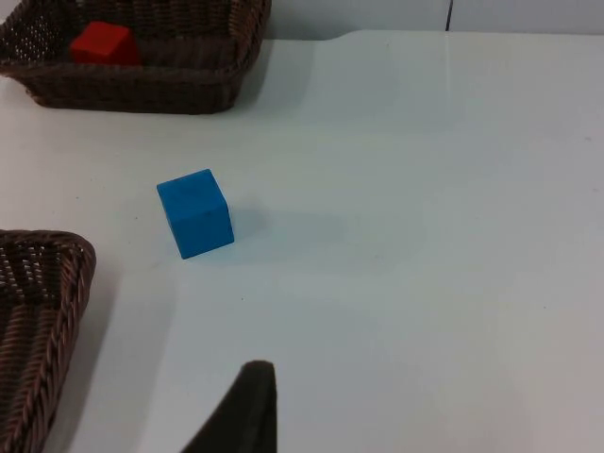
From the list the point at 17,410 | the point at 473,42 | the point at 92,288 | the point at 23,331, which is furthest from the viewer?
the point at 473,42

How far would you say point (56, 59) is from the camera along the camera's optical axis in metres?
0.694

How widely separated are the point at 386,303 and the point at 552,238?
0.162 meters

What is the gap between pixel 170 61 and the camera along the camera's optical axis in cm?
68.4

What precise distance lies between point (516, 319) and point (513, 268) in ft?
0.167

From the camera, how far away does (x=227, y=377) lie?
42.9 centimetres

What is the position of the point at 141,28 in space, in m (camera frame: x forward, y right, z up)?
(0.719, -0.198, 0.265)

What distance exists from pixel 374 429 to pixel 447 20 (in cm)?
53.2

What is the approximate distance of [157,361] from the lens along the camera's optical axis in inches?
17.31

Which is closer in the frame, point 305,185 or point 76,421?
point 76,421

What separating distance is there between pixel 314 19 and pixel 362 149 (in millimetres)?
244

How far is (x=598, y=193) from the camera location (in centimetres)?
53.4

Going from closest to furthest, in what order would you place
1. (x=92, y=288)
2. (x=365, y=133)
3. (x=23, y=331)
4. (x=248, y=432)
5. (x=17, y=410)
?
(x=248, y=432)
(x=17, y=410)
(x=23, y=331)
(x=92, y=288)
(x=365, y=133)

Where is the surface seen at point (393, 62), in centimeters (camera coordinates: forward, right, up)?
(68.8, 11.0, 21.4)

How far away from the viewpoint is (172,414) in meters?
0.411

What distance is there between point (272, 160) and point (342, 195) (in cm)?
8.7

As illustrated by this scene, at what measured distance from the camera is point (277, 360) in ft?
1.429

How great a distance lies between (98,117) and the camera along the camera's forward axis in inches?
25.28

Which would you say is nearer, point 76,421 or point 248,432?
point 248,432

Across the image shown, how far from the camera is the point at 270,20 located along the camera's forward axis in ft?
2.442

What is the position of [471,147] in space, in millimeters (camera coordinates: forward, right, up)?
(584, 172, 96)

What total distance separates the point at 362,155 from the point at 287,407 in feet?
0.913

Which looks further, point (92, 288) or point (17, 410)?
point (92, 288)
